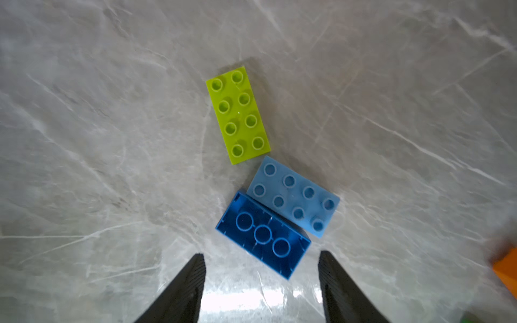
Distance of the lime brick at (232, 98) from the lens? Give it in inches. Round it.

5 in

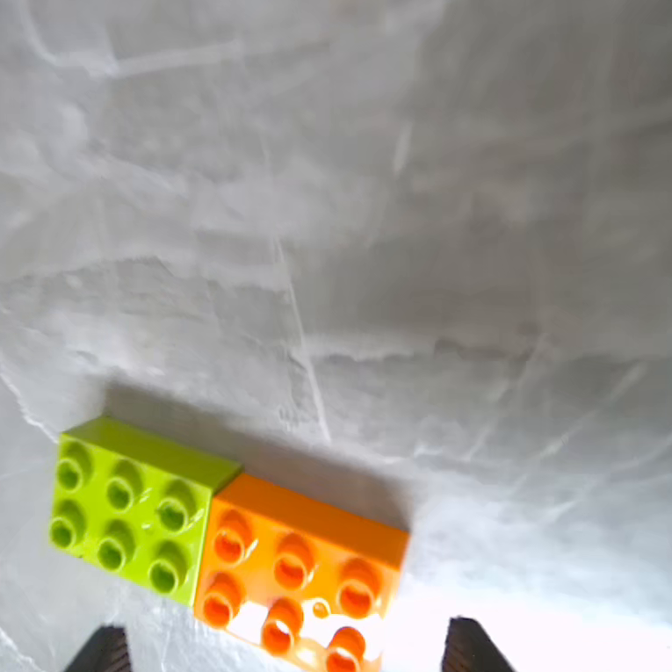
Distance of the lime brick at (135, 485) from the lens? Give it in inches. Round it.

6 in

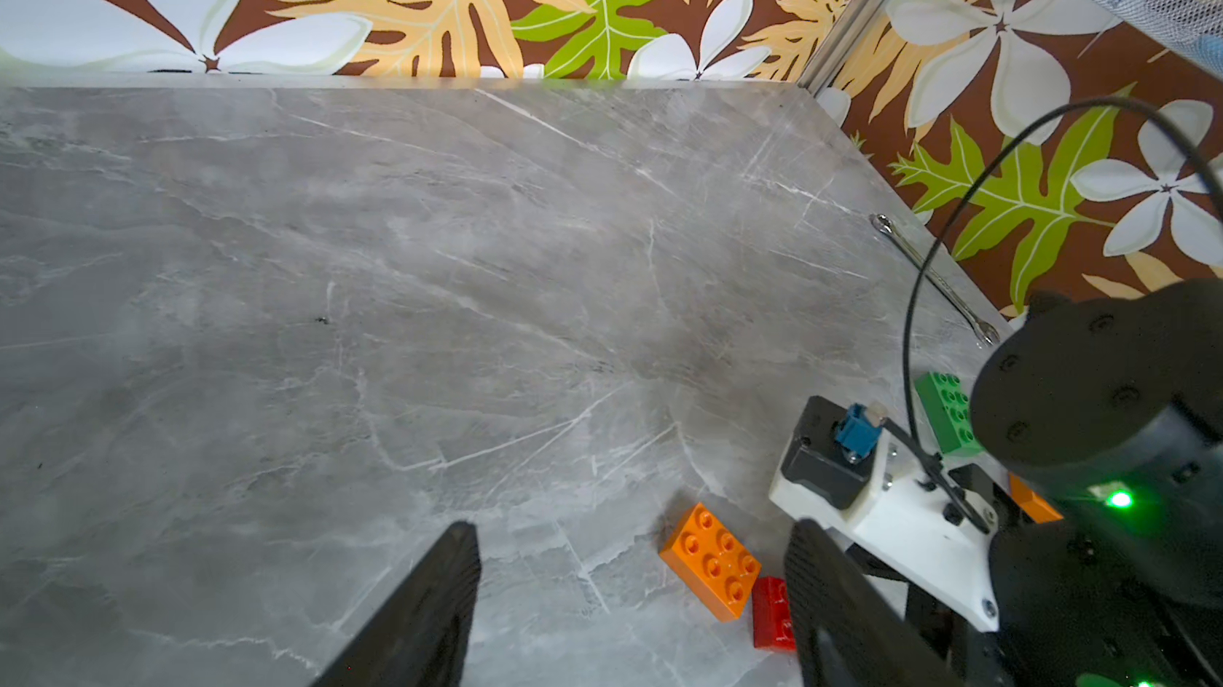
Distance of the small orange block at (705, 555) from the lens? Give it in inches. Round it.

11 in

